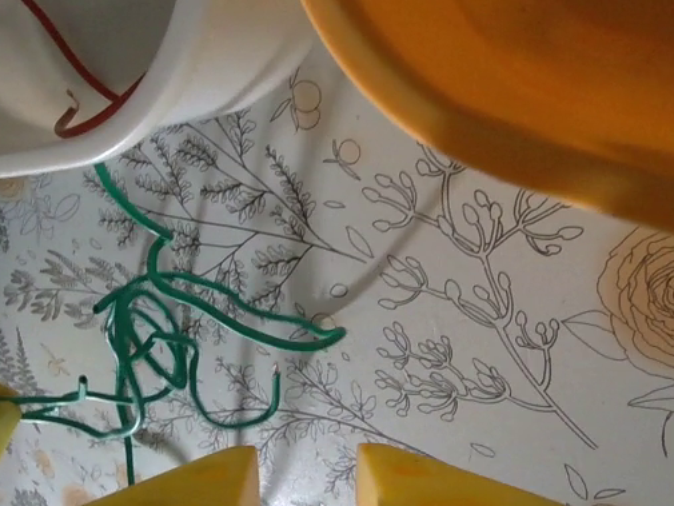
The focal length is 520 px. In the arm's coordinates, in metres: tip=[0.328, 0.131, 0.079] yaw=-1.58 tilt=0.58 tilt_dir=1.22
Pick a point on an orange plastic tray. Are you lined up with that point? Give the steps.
Orange plastic tray: at (559, 71)
Where the gripper would land: (427, 343)
Offset right in the image ≈ 0.029 m
Offset up in the image ≈ 0.070 m
Image right, in the arm's axes = (cos(yaw), sin(yaw)) = (cos(-1.58), sin(-1.58)) = (-0.009, -1.000)
Image up, in the arm's axes = (-sin(yaw), cos(yaw)) = (1.000, -0.009)
Move = offset right · image right + offset up · image up = 0.029 · (-0.009, -1.000) + 0.070 · (1.000, -0.009) = (0.070, -0.030) m
Goal = tip + move = (0.328, 0.131) + (0.070, -0.030) = (0.398, 0.101) m
Length of the move = √(0.070² + (-0.030)²) = 0.076 m
Lined up (within 0.02 m)? 0.076 ≥ 0.02, so no
